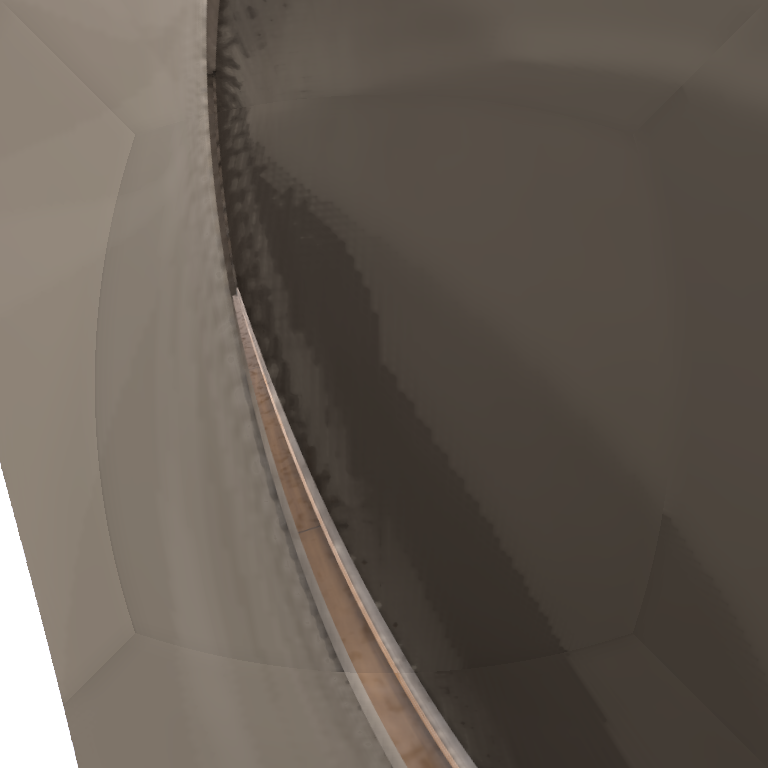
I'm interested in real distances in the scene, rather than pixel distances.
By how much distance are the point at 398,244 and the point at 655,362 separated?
141 mm

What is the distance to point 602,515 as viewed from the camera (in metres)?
0.10

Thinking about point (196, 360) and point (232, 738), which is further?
point (196, 360)

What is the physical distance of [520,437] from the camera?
0.13 metres

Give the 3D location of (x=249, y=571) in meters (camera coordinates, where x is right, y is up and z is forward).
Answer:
(-0.030, -0.042, 0.071)

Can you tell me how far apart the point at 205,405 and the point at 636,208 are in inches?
4.62

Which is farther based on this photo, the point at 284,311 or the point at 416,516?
the point at 284,311

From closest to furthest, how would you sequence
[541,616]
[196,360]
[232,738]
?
[232,738]
[196,360]
[541,616]

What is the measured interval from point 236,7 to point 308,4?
98.7cm

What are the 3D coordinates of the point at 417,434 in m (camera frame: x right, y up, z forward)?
(0.020, -0.031, 0.222)

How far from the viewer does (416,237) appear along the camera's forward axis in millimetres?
164

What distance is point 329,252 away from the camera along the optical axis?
297 millimetres

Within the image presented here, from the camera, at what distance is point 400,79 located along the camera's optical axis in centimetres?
13.1

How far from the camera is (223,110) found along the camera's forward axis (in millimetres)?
1641

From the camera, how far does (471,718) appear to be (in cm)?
26.0

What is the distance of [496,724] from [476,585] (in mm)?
173

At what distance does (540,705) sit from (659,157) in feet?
0.85

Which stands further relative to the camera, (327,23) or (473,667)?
(473,667)

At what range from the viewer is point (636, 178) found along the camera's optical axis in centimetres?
6.3

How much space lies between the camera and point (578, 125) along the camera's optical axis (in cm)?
7.0

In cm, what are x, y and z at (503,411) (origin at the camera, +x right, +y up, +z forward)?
(4.7, -1.1, 13.8)

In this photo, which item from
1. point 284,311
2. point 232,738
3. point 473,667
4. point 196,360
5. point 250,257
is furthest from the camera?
point 250,257

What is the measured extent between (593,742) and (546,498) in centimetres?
15.0
